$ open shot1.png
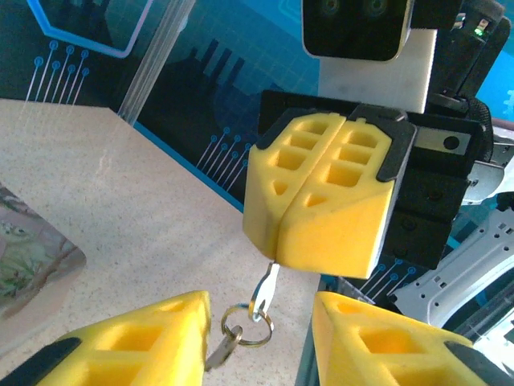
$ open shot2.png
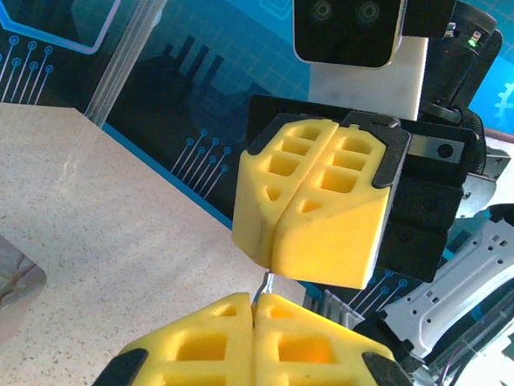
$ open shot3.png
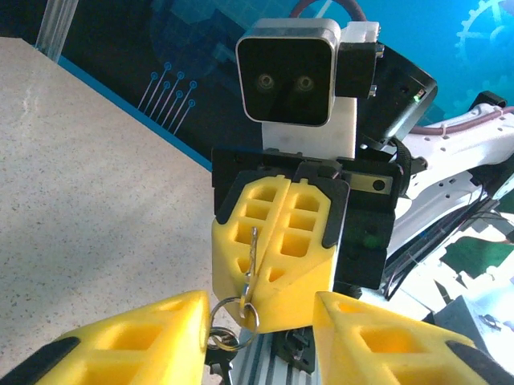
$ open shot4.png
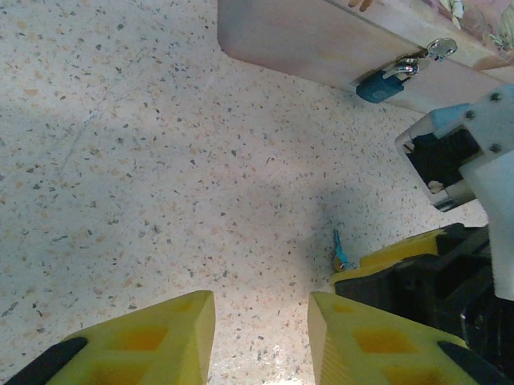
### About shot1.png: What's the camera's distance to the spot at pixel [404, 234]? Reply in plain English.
From where the picture was taken, the spot at pixel [404, 234] is about 14.3 cm away.

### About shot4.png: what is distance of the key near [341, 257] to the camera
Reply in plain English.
The key near [341, 257] sits 22.4 cm from the camera.

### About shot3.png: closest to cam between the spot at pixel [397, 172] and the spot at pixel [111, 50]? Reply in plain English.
Of the two, the spot at pixel [397, 172] and the spot at pixel [111, 50], the one nearest the camera is the spot at pixel [397, 172].

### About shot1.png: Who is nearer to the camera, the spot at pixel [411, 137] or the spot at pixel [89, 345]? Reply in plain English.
Between the spot at pixel [89, 345] and the spot at pixel [411, 137], the nearer to the camera turns out to be the spot at pixel [89, 345].

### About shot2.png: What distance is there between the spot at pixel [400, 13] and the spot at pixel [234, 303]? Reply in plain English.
distance from the spot at pixel [400, 13] to the spot at pixel [234, 303] is roughly 11.8 cm

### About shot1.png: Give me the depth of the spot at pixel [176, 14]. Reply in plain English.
The spot at pixel [176, 14] is at a depth of 78.6 cm.

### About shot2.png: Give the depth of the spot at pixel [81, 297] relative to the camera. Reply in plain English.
The distance between the camera and the spot at pixel [81, 297] comes out to 39.0 cm.

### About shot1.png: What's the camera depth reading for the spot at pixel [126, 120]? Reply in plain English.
In camera coordinates, the spot at pixel [126, 120] has a depth of 88.0 cm.

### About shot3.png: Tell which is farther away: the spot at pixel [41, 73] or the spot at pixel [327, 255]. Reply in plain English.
As for the spot at pixel [41, 73] and the spot at pixel [327, 255], the farther away is the spot at pixel [41, 73].

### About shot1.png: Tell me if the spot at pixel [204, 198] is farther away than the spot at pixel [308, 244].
yes

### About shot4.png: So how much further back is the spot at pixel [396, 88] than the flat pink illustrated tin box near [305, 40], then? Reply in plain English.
The offset in depth of the spot at pixel [396, 88] relative to the flat pink illustrated tin box near [305, 40] is 3.5 cm.

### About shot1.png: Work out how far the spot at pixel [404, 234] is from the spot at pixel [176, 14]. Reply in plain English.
Straight-line distance, the spot at pixel [404, 234] to the spot at pixel [176, 14]: 84.1 cm.

